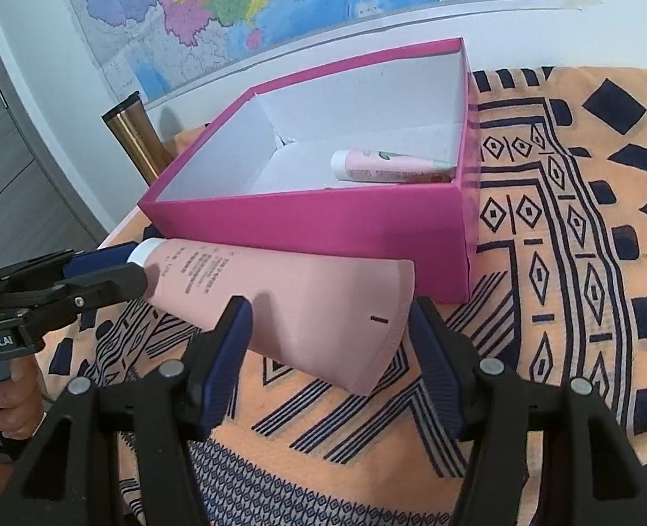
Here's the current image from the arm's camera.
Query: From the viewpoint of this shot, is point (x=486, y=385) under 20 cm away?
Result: Yes.
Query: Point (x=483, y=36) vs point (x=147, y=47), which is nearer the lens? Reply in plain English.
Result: That would be point (x=483, y=36).
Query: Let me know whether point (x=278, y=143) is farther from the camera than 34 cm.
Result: Yes.
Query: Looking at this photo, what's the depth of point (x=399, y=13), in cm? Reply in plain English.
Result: I'd say 29.8 cm.
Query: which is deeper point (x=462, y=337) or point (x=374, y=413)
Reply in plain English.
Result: Looks like point (x=374, y=413).
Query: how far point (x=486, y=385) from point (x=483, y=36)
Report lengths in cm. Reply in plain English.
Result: 38.0 cm or so.
